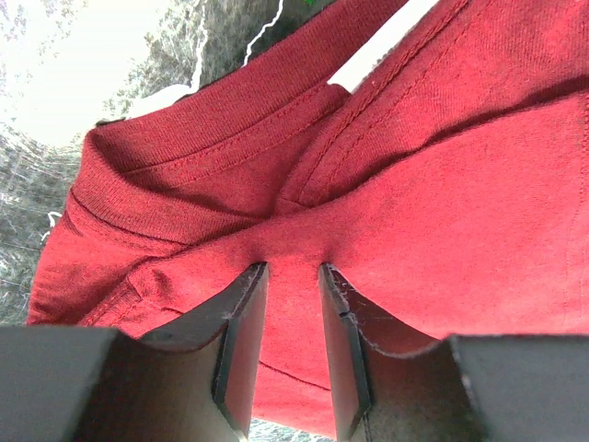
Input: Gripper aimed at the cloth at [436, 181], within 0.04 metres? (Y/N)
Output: N
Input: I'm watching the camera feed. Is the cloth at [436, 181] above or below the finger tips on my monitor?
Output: above
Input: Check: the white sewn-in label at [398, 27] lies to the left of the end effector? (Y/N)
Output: N
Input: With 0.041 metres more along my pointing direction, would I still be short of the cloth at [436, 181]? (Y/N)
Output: N
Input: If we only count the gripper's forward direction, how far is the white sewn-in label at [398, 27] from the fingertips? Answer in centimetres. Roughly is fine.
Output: 3
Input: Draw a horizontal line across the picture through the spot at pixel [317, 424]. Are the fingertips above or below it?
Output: above
